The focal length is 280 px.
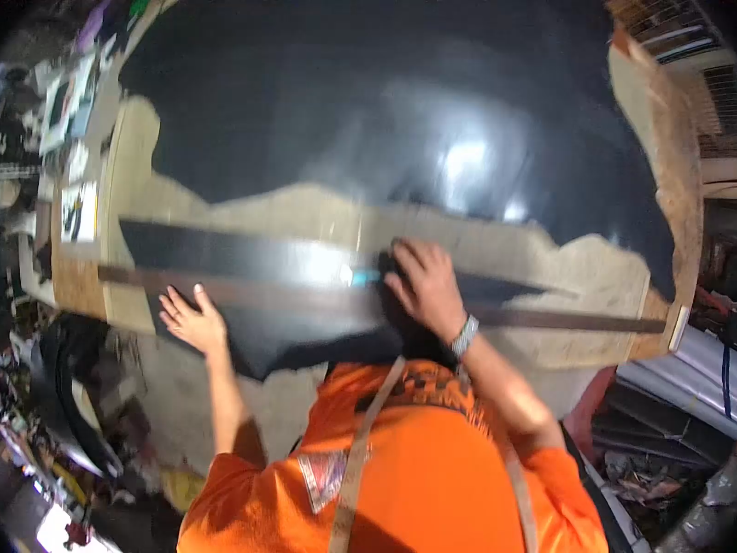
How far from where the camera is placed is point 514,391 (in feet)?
1.12

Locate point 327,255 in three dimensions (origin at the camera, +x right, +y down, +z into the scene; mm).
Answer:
(-71, -36, 491)

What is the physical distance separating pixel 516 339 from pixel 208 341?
630mm

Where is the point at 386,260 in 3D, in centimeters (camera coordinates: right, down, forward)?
(3.2, -2.8, 50.2)

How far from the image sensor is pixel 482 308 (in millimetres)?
531

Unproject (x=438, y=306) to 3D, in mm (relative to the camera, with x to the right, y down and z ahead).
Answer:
(104, 44, 410)

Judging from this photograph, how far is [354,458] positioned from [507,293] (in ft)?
1.50

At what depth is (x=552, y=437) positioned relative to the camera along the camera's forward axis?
283 mm

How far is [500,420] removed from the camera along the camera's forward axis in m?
0.33

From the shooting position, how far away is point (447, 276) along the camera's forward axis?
1.399ft

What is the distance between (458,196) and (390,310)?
0.24 metres

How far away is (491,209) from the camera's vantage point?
0.48m

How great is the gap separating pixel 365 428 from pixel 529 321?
468 mm

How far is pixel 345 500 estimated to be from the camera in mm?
163

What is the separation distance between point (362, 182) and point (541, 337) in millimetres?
514

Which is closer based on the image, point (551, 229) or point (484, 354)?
point (484, 354)

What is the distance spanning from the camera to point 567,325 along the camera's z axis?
1.805 feet

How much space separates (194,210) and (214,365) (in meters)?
0.30

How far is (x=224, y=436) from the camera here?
36.6 cm
